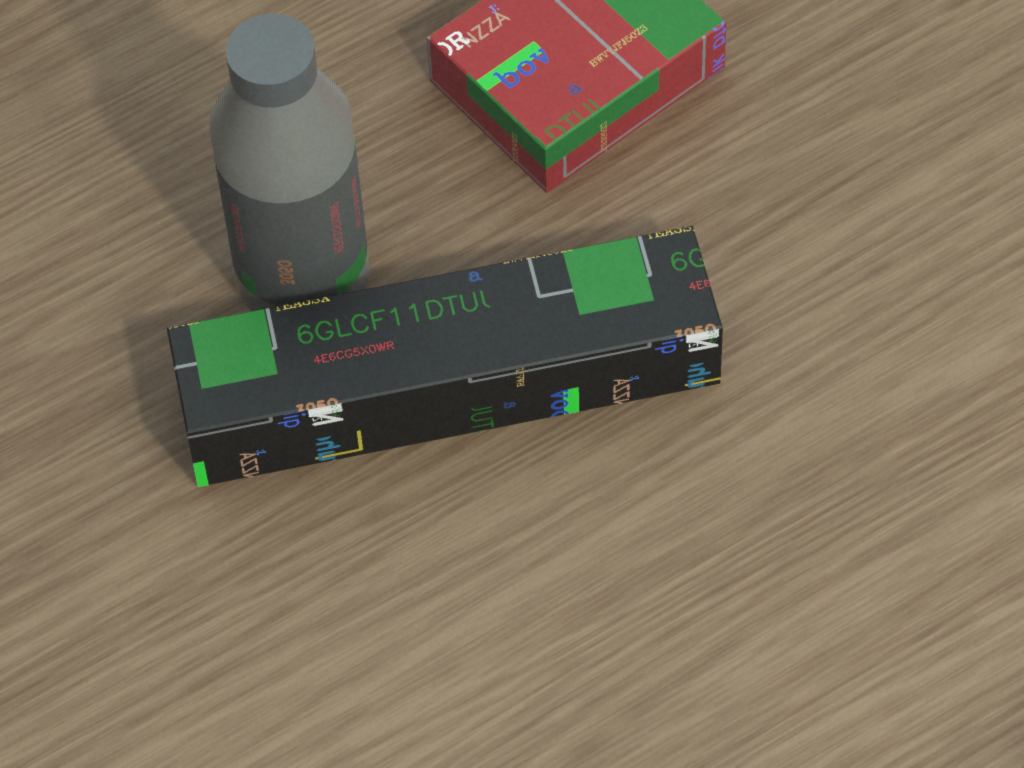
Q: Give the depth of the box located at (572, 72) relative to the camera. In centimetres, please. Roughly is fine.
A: 129 centimeters
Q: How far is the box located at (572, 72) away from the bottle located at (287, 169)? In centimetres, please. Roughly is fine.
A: 15 centimeters
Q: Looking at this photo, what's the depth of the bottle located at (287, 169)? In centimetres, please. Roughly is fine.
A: 118 centimeters
